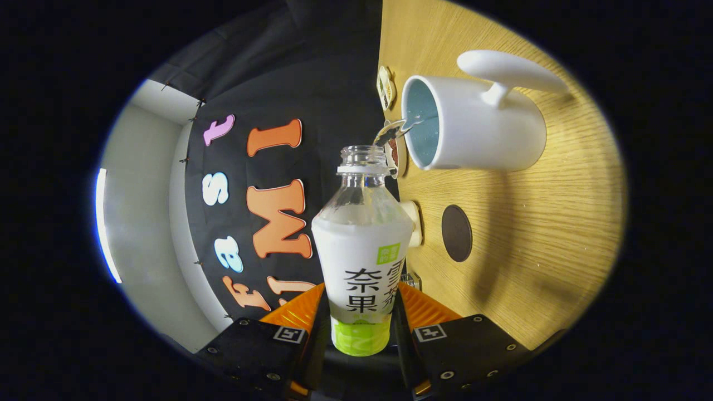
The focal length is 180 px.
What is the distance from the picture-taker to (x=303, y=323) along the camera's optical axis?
7.9cm

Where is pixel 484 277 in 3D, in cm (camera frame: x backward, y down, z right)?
(-15.7, 9.1, 14.0)

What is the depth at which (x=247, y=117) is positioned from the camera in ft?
2.407

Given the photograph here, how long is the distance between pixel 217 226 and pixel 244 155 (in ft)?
1.553

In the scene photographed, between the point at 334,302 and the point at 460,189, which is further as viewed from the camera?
the point at 460,189

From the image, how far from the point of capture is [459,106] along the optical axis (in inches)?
2.36

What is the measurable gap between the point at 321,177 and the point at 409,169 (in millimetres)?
373

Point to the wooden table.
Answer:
[546,234]

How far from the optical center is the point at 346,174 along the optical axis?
9.5cm

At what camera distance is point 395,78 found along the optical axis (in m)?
0.393

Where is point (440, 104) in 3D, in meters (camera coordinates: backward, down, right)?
(-0.061, -0.051, 0.034)

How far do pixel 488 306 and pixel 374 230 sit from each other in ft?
0.616

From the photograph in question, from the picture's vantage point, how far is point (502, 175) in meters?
0.129

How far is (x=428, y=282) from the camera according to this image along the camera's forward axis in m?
0.381

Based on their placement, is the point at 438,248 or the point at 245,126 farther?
the point at 245,126

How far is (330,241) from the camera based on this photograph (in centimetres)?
8.5

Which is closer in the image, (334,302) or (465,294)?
(334,302)
